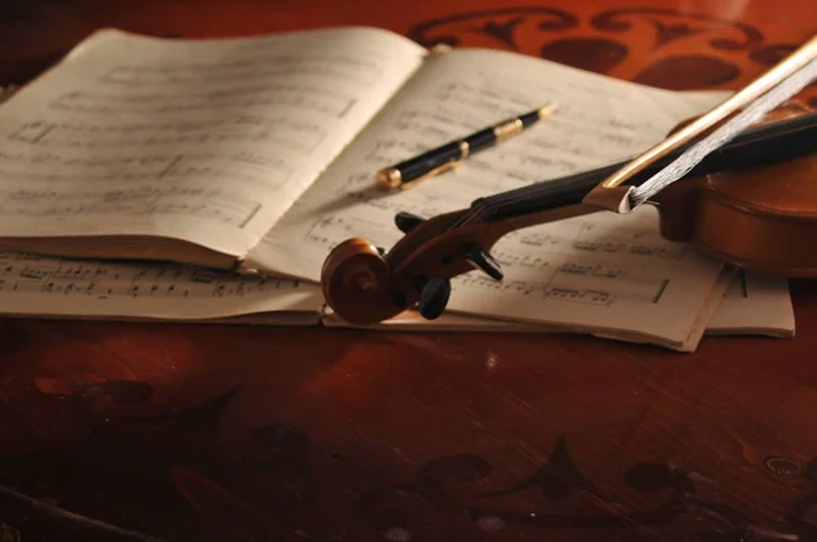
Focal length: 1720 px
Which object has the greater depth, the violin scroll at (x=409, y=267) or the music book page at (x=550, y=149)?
The music book page
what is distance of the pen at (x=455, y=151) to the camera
~104.7 centimeters
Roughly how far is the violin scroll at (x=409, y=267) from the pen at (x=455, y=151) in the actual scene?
~16.4 centimeters
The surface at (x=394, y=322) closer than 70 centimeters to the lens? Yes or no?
No
